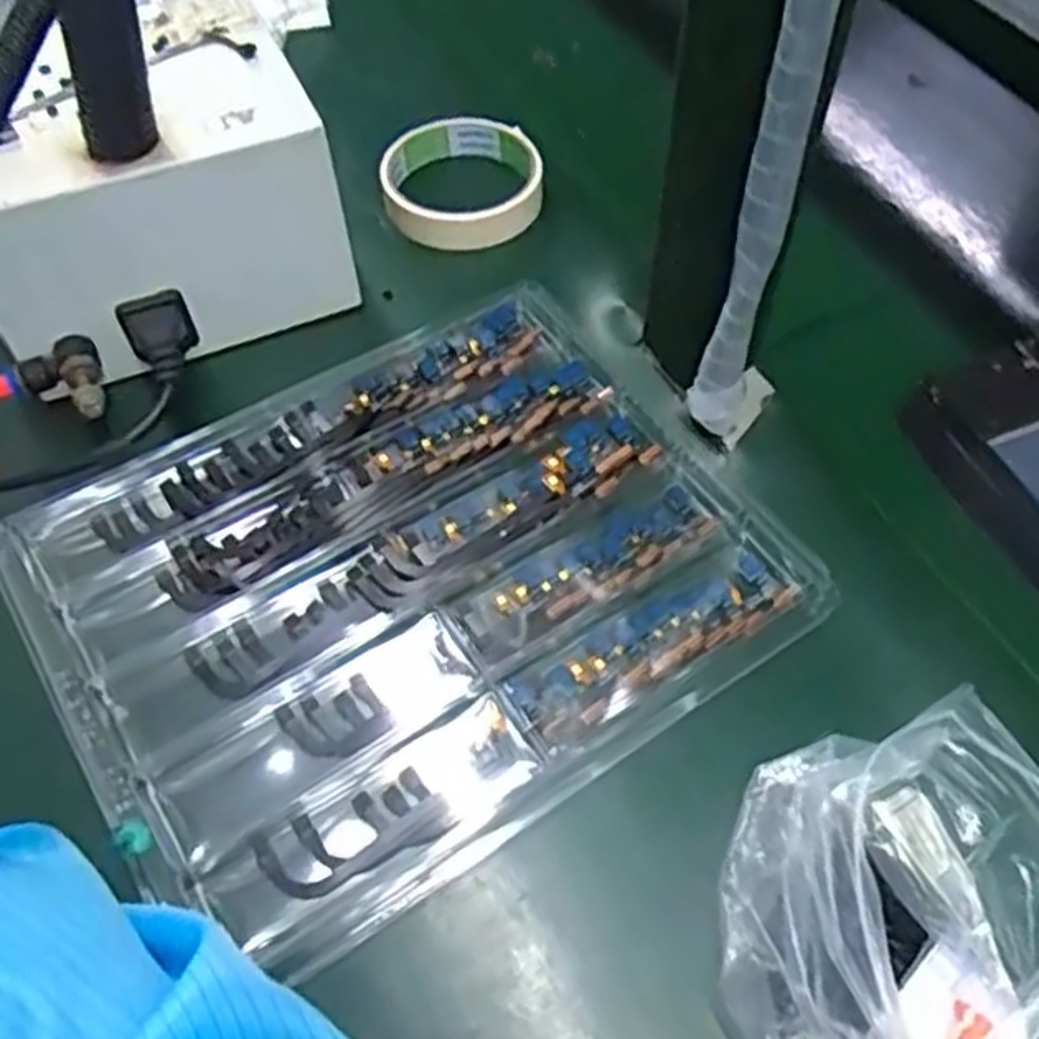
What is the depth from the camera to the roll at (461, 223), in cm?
53.4
